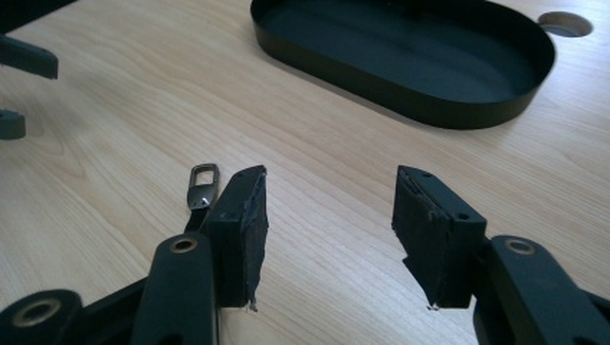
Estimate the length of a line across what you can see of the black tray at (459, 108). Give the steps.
Physical size ~ 23.2 cm
Opposite edges: (285, 64), (553, 64)
Apparent size = 553 - 285 = 268 px
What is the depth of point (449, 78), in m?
0.288
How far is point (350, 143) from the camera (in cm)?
25.4
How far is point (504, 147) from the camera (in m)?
0.241
